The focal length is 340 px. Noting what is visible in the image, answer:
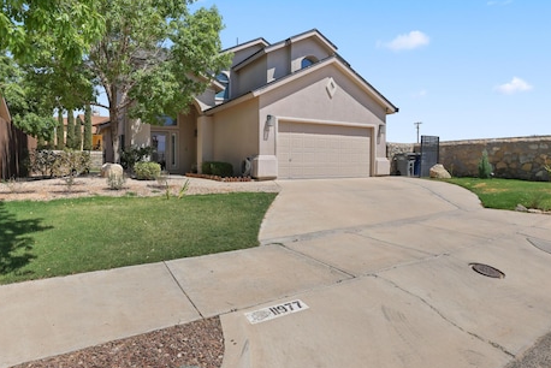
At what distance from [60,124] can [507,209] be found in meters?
29.9

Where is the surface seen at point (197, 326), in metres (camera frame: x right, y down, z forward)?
(-0.75, 1.38, 3.35)

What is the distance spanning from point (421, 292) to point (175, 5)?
1422 cm

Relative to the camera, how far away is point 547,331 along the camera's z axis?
12.1 ft

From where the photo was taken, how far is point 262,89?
575 inches

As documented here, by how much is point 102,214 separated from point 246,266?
421cm

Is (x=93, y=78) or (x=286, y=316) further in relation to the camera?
(x=93, y=78)

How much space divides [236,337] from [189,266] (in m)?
1.96

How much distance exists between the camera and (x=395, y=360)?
123 inches

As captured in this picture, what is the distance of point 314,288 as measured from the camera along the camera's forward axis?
14.3 ft

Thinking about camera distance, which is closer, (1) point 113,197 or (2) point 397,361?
(2) point 397,361

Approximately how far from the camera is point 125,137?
61.7 ft

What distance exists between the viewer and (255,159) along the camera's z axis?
1466 cm

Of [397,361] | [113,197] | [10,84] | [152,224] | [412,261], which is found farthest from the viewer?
[10,84]

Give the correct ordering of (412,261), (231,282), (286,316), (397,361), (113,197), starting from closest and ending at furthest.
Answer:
1. (397,361)
2. (286,316)
3. (231,282)
4. (412,261)
5. (113,197)

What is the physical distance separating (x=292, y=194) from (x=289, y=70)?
10.7 metres

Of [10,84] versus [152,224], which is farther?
[10,84]

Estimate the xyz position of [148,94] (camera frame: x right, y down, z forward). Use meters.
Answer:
(-4.95, -3.51, 13.30)

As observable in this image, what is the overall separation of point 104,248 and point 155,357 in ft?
10.5

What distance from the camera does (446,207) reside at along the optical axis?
34.2 ft

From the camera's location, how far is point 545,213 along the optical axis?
9592 millimetres

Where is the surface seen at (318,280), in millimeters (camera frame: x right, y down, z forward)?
(573, 1293, 4612)

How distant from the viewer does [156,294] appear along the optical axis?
4.01 m
